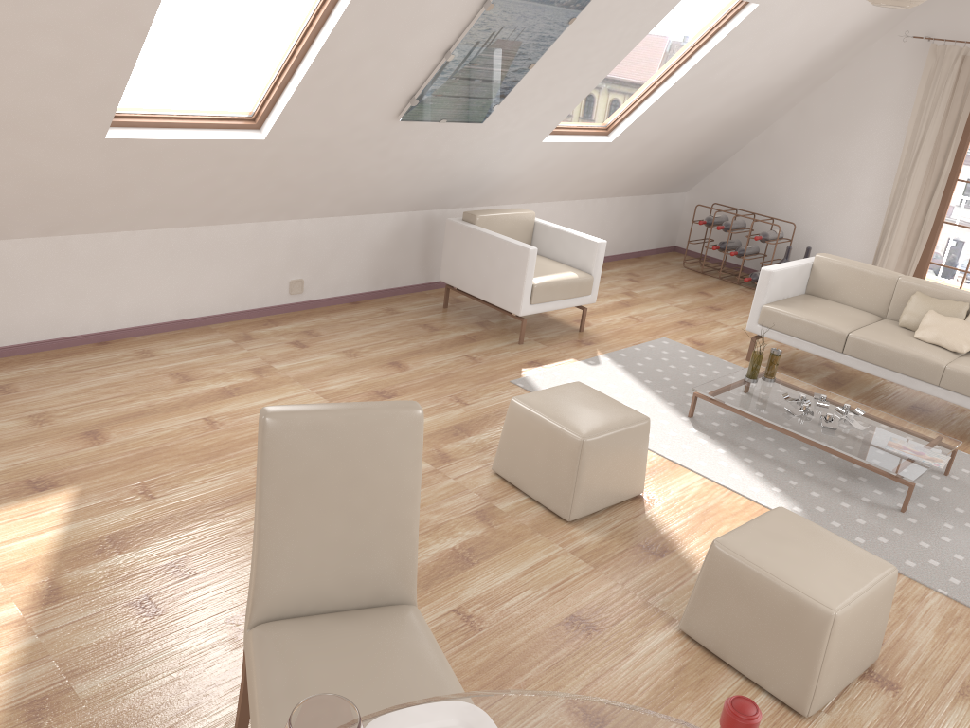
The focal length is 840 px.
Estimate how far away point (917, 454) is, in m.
4.090
